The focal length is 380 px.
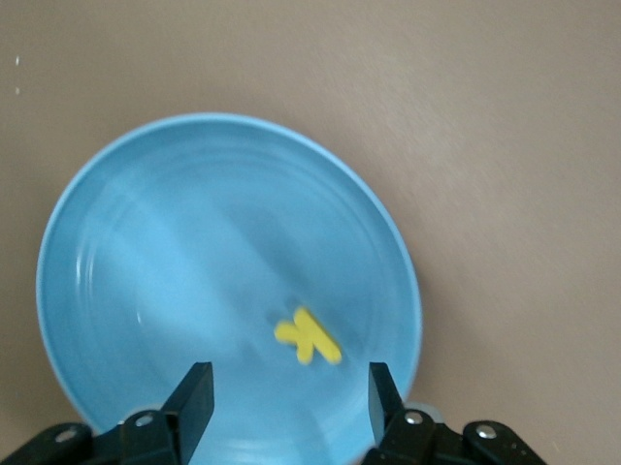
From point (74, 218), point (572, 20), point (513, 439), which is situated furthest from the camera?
point (74, 218)

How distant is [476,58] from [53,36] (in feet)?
0.72

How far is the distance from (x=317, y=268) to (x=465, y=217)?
79mm

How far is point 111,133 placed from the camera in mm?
205

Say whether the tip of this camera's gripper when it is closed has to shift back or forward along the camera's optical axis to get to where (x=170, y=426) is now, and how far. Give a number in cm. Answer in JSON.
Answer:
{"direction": "back", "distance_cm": 5.1}

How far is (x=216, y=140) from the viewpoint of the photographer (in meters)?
0.18

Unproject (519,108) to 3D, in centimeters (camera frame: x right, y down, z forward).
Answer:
(9.8, -6.2, 17.8)

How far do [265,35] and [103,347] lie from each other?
0.19 metres

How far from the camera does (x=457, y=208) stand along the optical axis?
189 mm

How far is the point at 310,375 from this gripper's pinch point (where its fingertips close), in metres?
0.05

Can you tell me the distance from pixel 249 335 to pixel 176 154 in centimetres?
10.4

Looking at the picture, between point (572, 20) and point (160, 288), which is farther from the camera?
point (160, 288)

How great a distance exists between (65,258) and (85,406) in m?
0.08

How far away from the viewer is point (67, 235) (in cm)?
19.4

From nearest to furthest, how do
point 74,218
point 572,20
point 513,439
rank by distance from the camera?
point 513,439, point 572,20, point 74,218

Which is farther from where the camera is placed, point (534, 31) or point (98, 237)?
point (98, 237)

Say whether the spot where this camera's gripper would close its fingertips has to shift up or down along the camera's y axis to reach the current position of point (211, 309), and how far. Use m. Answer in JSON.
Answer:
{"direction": "up", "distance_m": 0.022}

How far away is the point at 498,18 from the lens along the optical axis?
0.17 m

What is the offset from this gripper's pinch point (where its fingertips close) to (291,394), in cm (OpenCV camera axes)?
(-0.2, 2.7, 4.6)

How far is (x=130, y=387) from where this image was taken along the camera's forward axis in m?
0.22

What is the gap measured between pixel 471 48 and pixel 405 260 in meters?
0.10

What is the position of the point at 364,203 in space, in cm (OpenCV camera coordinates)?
(2.4, -1.6, 17.9)

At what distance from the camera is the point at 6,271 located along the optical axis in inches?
8.95

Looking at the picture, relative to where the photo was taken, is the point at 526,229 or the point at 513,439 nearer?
the point at 513,439

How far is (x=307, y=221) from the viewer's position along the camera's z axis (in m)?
0.19

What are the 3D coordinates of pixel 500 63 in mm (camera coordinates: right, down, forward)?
(88, -82, 176)

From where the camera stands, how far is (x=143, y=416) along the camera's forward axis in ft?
0.37
